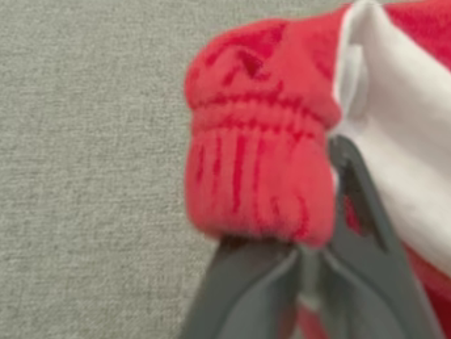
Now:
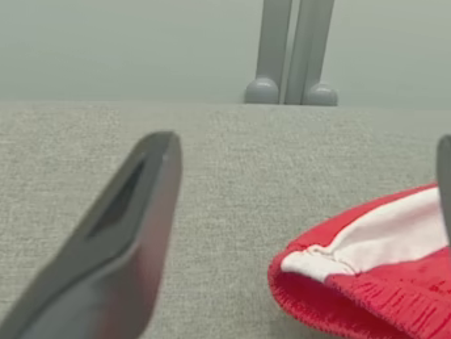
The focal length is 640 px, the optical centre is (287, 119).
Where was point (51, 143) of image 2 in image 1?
out of view
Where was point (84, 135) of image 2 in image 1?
out of view
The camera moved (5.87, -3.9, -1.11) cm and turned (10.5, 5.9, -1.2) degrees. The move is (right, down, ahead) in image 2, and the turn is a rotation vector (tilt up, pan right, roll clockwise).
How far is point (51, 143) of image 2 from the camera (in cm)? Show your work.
In image 1: out of view, so can't triangulate
Depth ≈ 35.4 cm
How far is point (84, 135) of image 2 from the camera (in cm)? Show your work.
In image 1: out of view, so can't triangulate
Depth ≈ 36.6 cm
